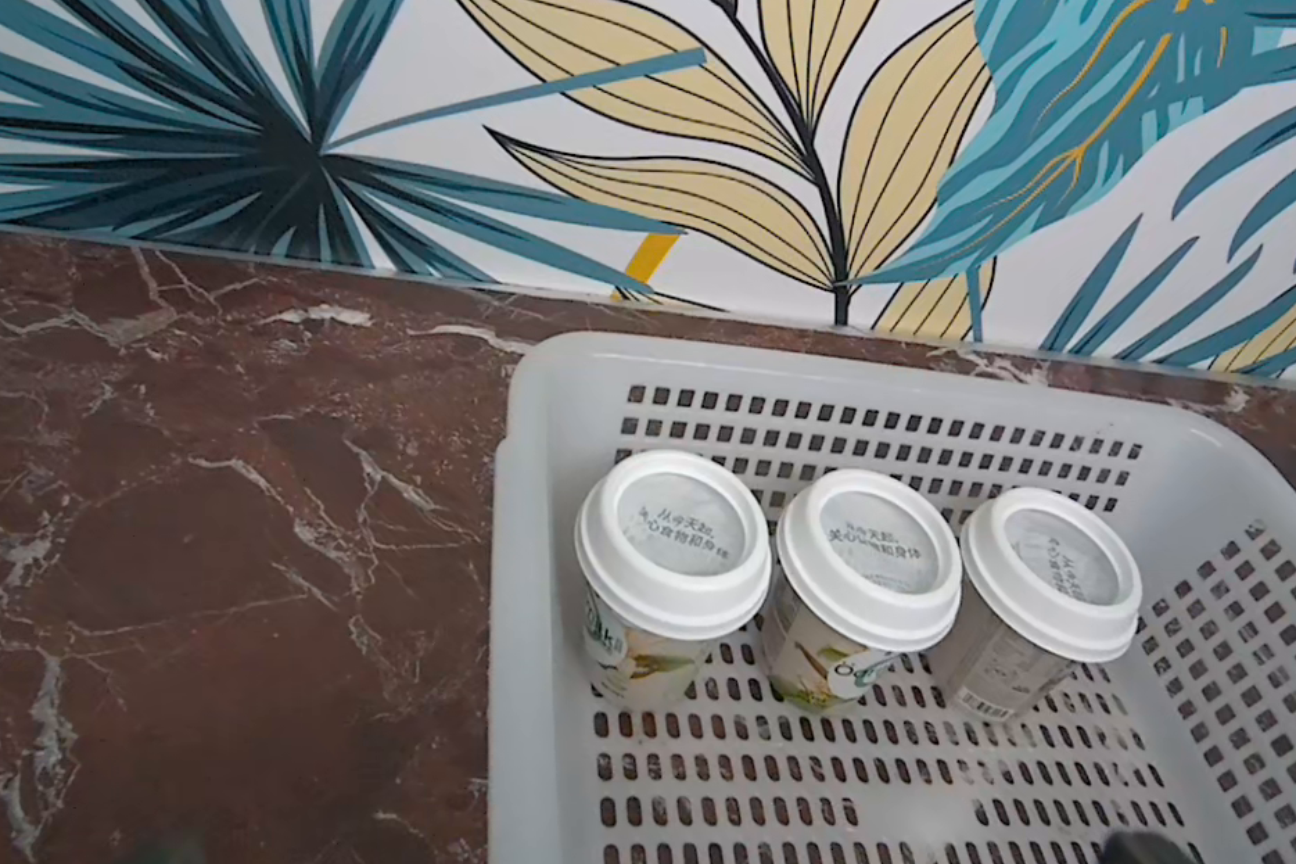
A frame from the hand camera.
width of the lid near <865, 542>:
6.9 centimetres
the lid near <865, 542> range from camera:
36.7 centimetres
